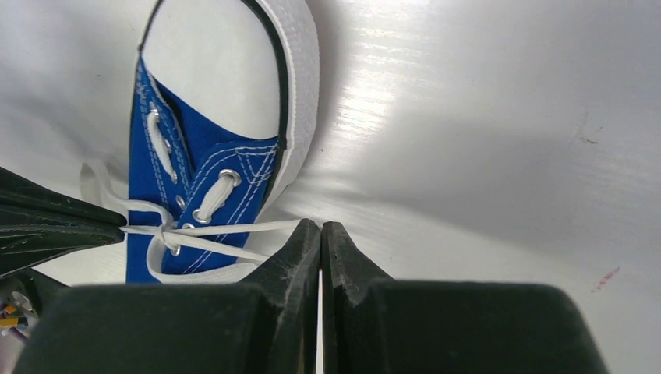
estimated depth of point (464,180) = 15 cm
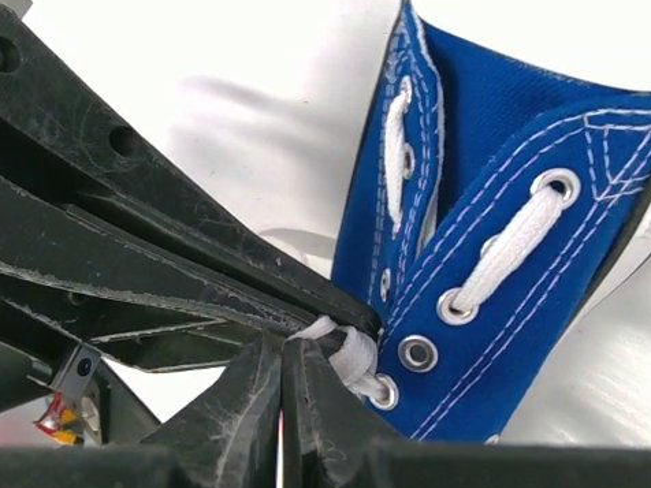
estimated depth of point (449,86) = 15 cm
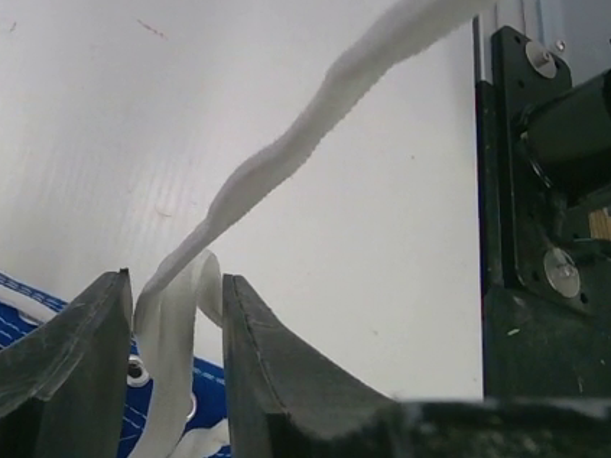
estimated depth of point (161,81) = 28 cm
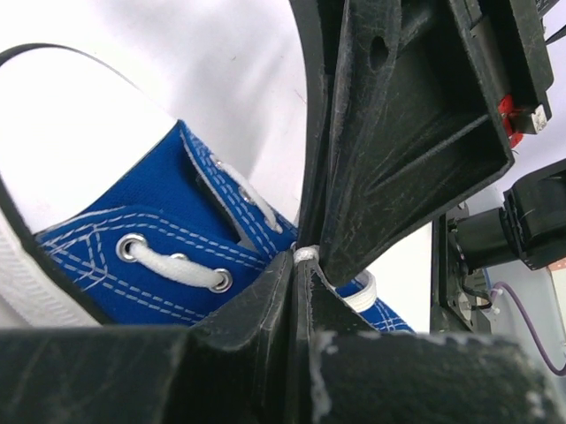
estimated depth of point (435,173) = 14 cm
